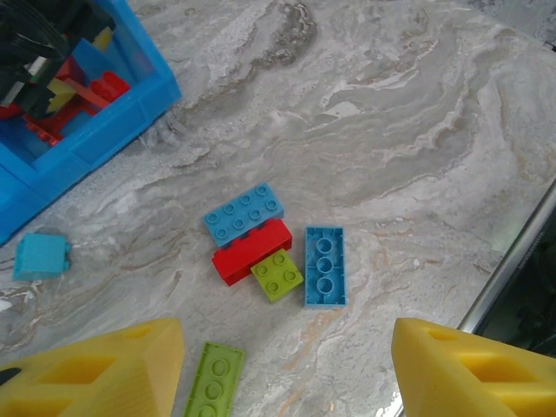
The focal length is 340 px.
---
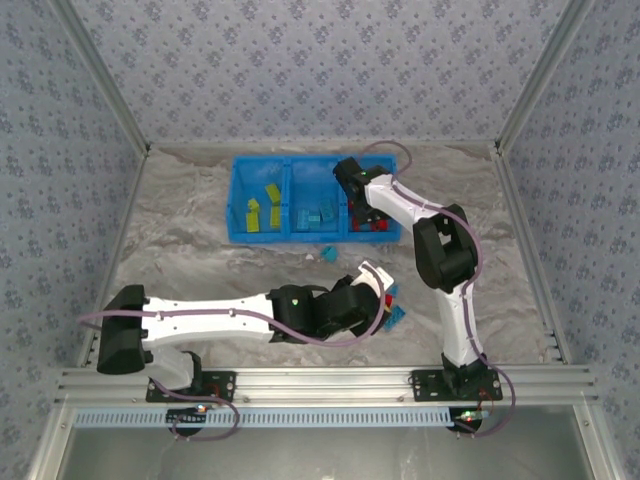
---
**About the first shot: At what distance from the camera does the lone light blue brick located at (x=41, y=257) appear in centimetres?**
27.2 centimeters.

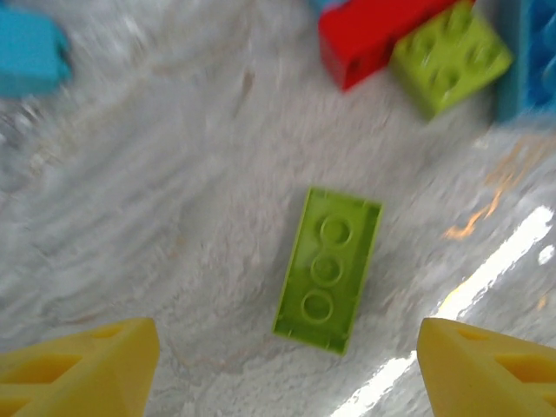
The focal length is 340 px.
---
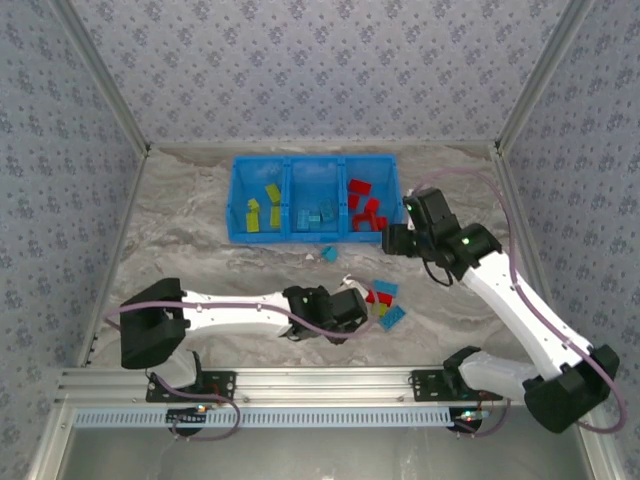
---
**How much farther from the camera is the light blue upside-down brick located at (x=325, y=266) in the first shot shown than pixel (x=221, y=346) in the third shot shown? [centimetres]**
11.9 centimeters.

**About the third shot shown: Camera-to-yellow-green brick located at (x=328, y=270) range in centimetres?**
14.1 centimeters.

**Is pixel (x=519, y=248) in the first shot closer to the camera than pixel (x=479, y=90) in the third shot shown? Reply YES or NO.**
NO.

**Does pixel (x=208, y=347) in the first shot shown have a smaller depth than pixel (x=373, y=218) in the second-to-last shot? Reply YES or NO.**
NO.

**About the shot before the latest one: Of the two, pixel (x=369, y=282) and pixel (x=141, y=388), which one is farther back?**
Pixel (x=369, y=282).

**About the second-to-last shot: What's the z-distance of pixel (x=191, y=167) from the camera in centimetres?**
16.4 centimeters.

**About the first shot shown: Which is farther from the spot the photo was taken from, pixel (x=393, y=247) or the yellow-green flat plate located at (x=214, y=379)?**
Pixel (x=393, y=247).

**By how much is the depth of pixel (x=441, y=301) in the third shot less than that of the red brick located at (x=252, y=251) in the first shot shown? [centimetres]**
12.2 centimeters.

